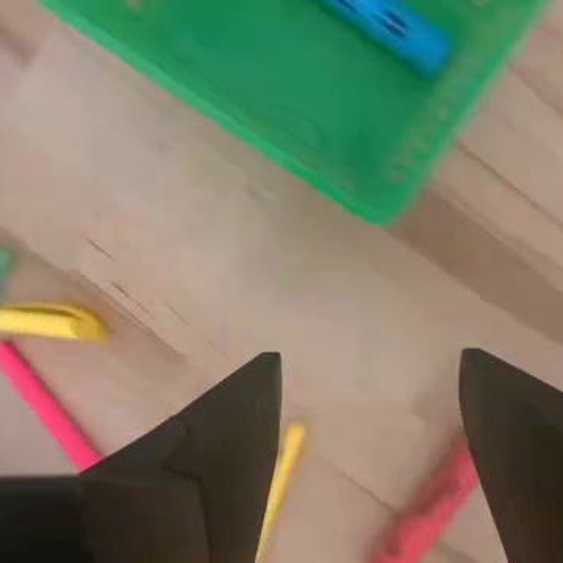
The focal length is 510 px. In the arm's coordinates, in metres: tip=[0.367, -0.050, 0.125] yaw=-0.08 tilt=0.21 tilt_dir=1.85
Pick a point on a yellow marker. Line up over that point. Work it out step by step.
Yellow marker: at (43, 319)
Spot straight below the gripper: (369, 278)
Offset right in the picture ~ -0.157 m
Offset up in the picture ~ -0.020 m
Picture right, in the arm's axes = (cos(yaw), sin(yaw)) = (cos(-0.08), sin(-0.08)) = (0.997, -0.080)
Picture up, in the arm's axes = (-sin(yaw), cos(yaw)) = (0.080, 0.997)
Move = offset right * picture right + offset up * picture up = -0.157 * (0.997, -0.080) + (-0.020) * (0.080, 0.997) = (-0.158, -0.007) m
New position = tip + move = (0.367, -0.050) + (-0.158, -0.007) = (0.209, -0.057) m
Length of the move = sqrt((-0.158)**2 + (-0.007)**2) = 0.158 m
Lined up already (within 0.02 m)? 0.158 >= 0.02, so no
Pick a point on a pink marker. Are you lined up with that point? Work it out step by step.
Pink marker: at (443, 498)
Spot straight below the gripper: (369, 278)
Offset right in the picture ~ 0.038 m
Offset up in the picture ~ -0.106 m
Picture right, in the arm's axes = (cos(yaw), sin(yaw)) = (cos(-0.08), sin(-0.08)) = (0.997, -0.080)
Picture up, in the arm's axes = (-sin(yaw), cos(yaw)) = (0.080, 0.997)
Move = offset right * picture right + offset up * picture up = 0.038 * (0.997, -0.080) + (-0.106) * (0.080, 0.997) = (0.029, -0.109) m
New position = tip + move = (0.367, -0.050) + (0.029, -0.109) = (0.396, -0.159) m
Length of the move = sqrt(0.029**2 + (-0.109)**2) = 0.113 m
Lined up (within 0.02 m)? 0.113 >= 0.02, so no
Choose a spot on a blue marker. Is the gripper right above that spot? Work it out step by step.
Blue marker: at (387, 22)
Spot straight below the gripper: (369, 278)
Offset right in the picture ~ 0.005 m
Offset up in the picture ~ 0.109 m
Picture right, in the arm's axes = (cos(yaw), sin(yaw)) = (cos(-0.08), sin(-0.08)) = (0.997, -0.080)
Picture up, in the arm's axes = (-sin(yaw), cos(yaw)) = (0.080, 0.997)
Move = offset right * picture right + offset up * picture up = 0.005 * (0.997, -0.080) + 0.109 * (0.080, 0.997) = (0.014, 0.108) m
New position = tip + move = (0.367, -0.050) + (0.014, 0.108) = (0.381, 0.058) m
Length of the move = sqrt(0.014**2 + 0.108**2) = 0.109 m
Lined up (within 0.02 m)? 0.109 >= 0.02, so no
